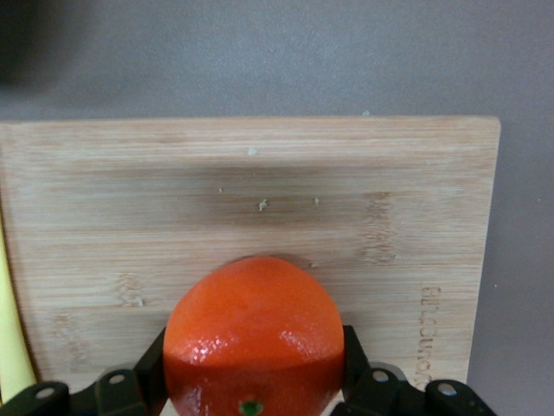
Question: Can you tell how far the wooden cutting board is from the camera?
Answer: Approx. 15.7 centimeters

